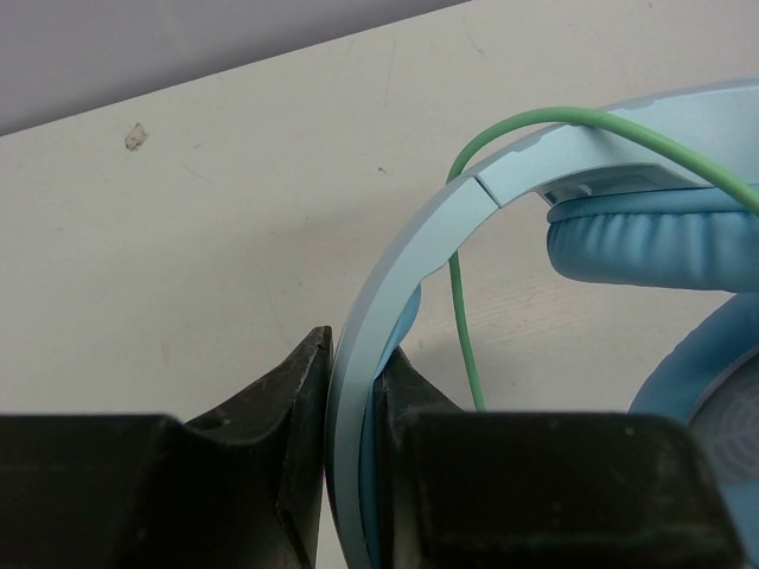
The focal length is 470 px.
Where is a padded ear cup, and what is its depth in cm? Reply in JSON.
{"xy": [673, 237], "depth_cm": 10.8}
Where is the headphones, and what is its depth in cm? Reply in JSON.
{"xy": [646, 213], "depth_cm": 11.4}
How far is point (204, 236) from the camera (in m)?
0.46
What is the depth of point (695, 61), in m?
0.48
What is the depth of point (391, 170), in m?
0.47
